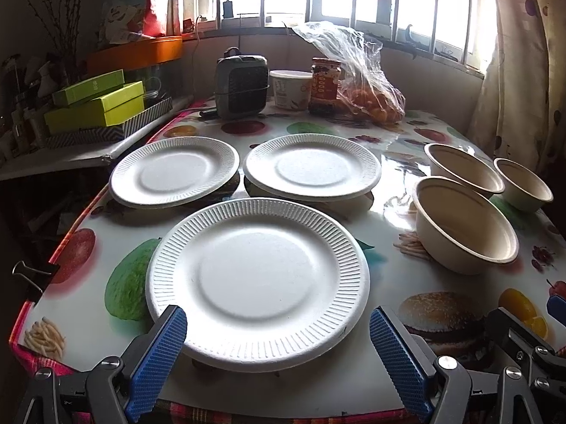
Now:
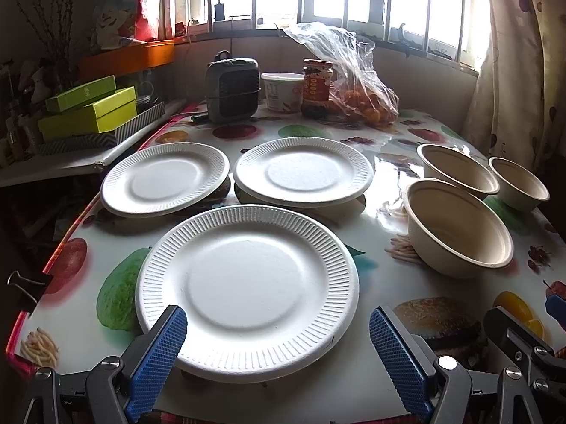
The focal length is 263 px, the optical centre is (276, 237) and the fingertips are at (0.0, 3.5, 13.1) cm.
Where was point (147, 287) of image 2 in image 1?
[158, 277]
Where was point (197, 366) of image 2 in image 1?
[209, 355]
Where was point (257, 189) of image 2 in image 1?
[268, 183]
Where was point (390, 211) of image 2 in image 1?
[399, 207]
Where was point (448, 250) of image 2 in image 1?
[457, 244]
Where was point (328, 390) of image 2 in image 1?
[340, 380]
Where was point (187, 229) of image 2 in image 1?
[198, 221]
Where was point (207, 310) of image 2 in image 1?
[218, 300]
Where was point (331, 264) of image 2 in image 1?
[342, 256]
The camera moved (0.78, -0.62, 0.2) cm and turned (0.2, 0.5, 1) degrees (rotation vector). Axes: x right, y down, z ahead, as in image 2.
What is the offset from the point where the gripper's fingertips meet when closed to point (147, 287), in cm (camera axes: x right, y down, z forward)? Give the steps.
In image 1: (158, 277)
Lens distortion: too large to triangulate
Depth by eye ≈ 18.5 cm
Right of the camera ≈ -10.0 cm
Down from the camera ≈ 3.9 cm
Offset = (right, down, depth) - fingertips = (-10.0, 3.9, 18.5) - (0.0, 3.5, 13.1) = (-10.0, 0.4, 5.4) cm
Between the fingers? no
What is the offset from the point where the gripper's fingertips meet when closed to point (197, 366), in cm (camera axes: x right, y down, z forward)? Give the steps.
In image 1: (209, 355)
Lens distortion: too large to triangulate
Depth by eye ≈ 14.0 cm
Right of the camera ≈ -4.8 cm
Down from the camera ≈ 7.8 cm
Offset = (right, down, depth) - fingertips = (-4.8, 7.8, 14.0) - (0.0, 3.5, 13.1) = (-4.8, 4.3, 0.9) cm
Between the fingers? no
